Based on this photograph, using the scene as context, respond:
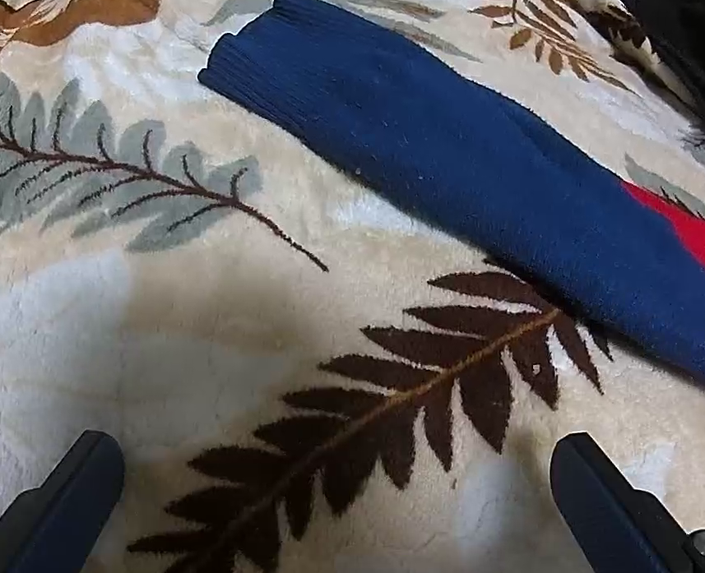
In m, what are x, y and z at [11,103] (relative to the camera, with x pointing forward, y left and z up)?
(0.157, 0.134, 0.073)

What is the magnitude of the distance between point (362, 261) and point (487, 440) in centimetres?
6.4

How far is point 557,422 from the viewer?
12.9cm

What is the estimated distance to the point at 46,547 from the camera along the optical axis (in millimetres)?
65

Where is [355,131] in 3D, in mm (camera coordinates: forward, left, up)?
(174, -1, 55)

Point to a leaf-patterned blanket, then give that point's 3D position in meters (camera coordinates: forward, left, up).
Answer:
(23, 351), at (0.106, 0.081, -0.016)

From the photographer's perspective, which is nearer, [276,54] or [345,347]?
[345,347]

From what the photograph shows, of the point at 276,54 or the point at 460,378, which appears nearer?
the point at 460,378

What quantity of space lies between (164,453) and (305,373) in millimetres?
40

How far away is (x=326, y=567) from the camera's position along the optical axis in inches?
3.80

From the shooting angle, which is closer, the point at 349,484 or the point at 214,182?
the point at 349,484

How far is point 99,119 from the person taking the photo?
16.2 cm

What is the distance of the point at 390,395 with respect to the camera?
4.95 inches

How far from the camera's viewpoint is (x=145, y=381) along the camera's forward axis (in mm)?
111

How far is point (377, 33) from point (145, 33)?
10.9cm

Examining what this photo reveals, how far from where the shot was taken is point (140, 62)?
18.8 cm

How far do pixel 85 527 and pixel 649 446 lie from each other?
0.494 ft

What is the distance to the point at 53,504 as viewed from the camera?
2.82 inches
